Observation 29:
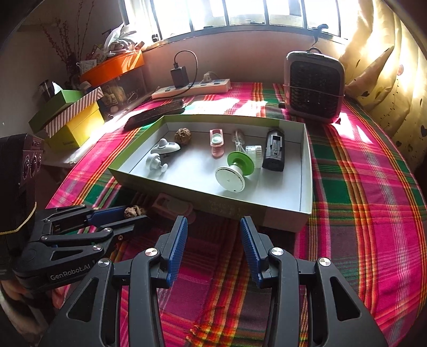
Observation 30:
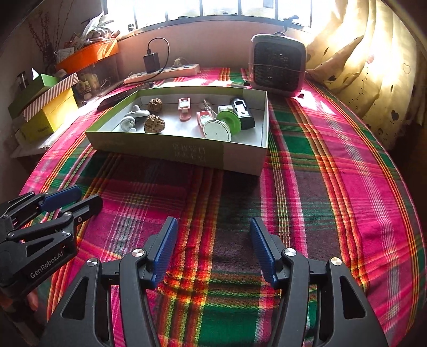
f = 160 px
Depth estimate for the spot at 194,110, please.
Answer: 24.8 cm.
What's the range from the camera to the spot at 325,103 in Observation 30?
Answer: 29.1 cm.
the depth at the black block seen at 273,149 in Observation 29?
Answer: 18.7 cm.
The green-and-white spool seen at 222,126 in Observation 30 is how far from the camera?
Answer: 16.4 cm.
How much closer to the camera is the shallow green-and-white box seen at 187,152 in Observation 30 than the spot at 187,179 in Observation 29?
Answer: 4.7 cm.
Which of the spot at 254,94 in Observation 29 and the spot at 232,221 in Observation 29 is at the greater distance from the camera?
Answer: The spot at 254,94 in Observation 29.
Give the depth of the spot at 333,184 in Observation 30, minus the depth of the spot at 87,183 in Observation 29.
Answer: -10.0 cm.
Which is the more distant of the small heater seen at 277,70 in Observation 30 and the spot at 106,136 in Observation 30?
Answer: The small heater seen at 277,70 in Observation 30.
